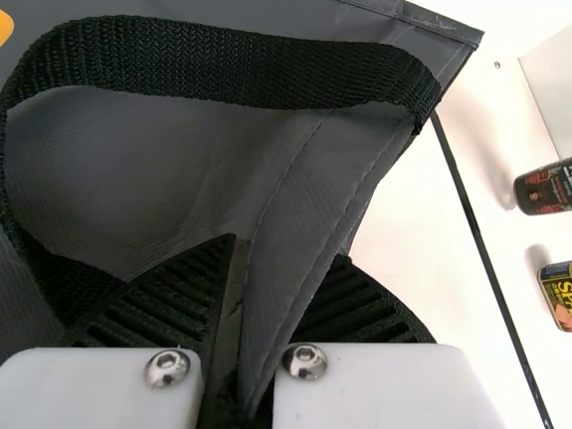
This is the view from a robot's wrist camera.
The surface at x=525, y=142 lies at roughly sixty-four centimetres from the camera.
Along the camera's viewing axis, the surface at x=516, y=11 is fifty-six centimetres out.
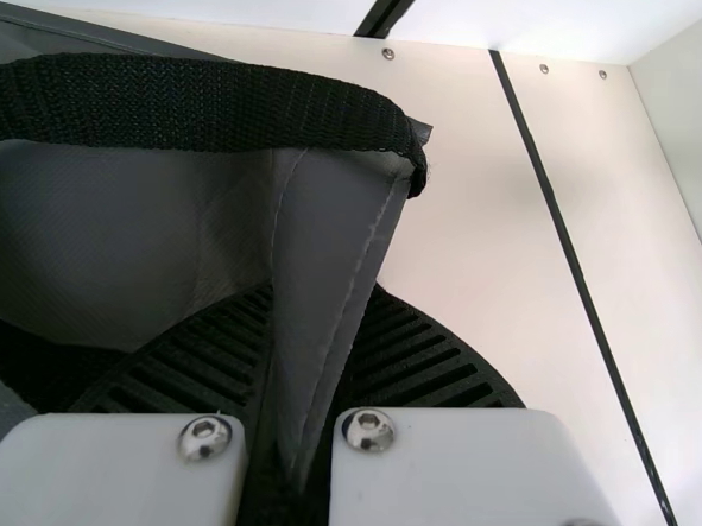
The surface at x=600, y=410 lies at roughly forty-eight centimetres from the camera.
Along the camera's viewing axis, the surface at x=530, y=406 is forty-three centimetres out.
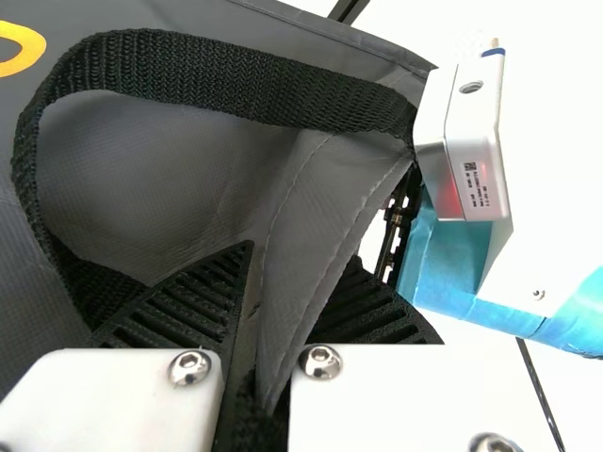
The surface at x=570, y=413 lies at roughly forty-nine centimetres from the camera.
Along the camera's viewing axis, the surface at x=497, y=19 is fifty-two centimetres out.
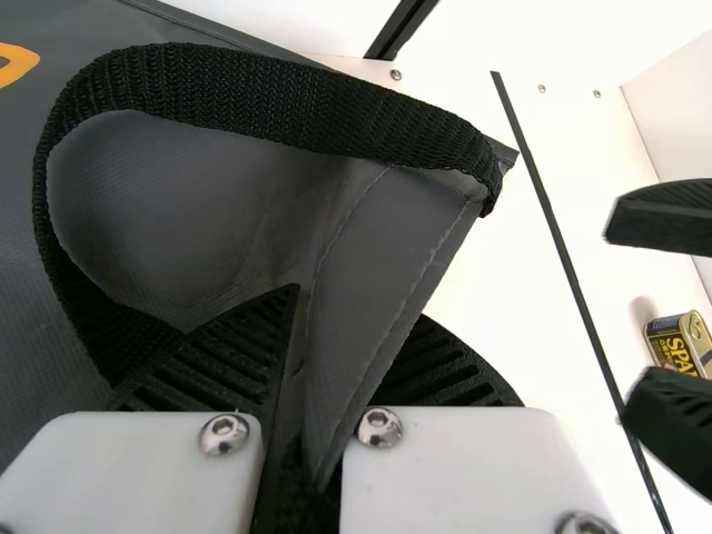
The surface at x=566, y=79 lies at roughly sixty-four centimetres from the camera.
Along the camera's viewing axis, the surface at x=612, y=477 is forty-five centimetres out.
